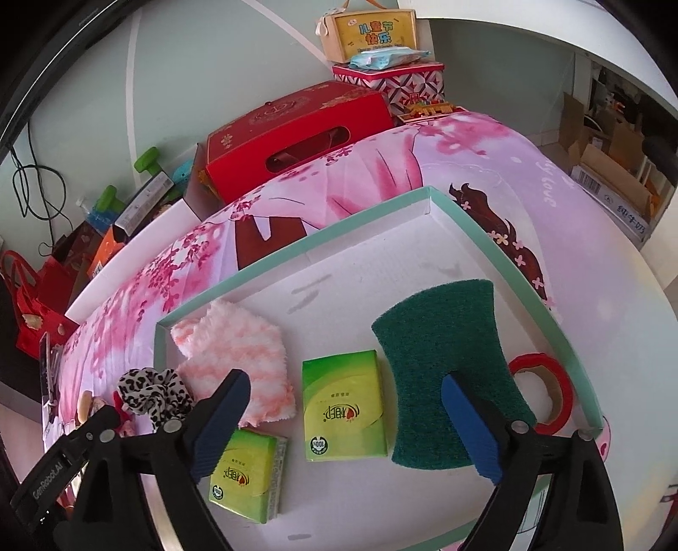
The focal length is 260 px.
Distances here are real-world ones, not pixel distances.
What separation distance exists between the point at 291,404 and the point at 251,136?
1.309 ft

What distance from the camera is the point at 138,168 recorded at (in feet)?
1.298

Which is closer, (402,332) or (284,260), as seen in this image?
(402,332)

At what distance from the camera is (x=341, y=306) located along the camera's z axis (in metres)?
0.193

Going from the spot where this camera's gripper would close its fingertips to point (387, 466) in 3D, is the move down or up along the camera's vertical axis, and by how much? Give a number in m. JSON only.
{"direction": "down", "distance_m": 0.063}

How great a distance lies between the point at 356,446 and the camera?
122 mm

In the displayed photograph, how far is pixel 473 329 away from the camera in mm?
116

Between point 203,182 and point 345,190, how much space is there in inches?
12.74

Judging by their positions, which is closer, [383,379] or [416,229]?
[383,379]

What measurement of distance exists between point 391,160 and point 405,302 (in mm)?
209

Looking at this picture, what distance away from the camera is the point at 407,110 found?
1.374ft

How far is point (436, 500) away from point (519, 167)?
0.323 m

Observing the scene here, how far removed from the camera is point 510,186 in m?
0.205

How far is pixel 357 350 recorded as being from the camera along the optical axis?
173 millimetres

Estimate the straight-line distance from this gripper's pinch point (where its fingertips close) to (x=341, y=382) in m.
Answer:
0.015

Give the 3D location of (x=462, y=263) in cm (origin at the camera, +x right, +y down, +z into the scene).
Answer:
(9.1, -2.8, 18.4)

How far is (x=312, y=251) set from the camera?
210 millimetres

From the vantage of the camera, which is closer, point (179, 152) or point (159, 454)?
point (159, 454)

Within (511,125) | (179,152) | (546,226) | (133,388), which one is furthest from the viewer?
(511,125)

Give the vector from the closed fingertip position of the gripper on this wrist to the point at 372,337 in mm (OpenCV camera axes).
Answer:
(19, -11, 46)

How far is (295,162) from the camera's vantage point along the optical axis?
1.227ft

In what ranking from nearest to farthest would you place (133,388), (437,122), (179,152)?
(133,388)
(437,122)
(179,152)

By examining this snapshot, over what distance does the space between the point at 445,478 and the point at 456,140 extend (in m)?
0.348

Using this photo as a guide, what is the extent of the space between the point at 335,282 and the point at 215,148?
0.374 metres

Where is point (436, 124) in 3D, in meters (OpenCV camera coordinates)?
(0.134, -0.253, 0.298)

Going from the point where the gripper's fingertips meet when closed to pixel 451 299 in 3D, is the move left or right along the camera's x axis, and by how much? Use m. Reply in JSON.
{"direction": "right", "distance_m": 0.055}

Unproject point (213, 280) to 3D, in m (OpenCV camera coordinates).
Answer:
(-0.136, -0.020, 0.250)
